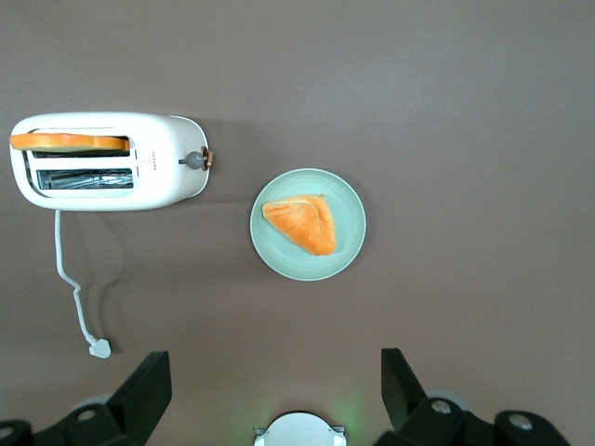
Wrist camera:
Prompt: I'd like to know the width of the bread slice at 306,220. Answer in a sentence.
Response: My estimate is 4.1 in.

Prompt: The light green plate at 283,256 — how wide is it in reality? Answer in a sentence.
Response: That'd be about 7.9 in.

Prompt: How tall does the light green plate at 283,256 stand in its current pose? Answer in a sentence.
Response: Its top is 0.6 in up.

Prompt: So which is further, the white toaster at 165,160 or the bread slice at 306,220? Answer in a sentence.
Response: The farther one is the bread slice.

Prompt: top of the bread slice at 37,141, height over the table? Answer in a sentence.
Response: Its top is 8.8 in up.

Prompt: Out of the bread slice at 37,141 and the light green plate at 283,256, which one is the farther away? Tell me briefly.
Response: Farther: the light green plate

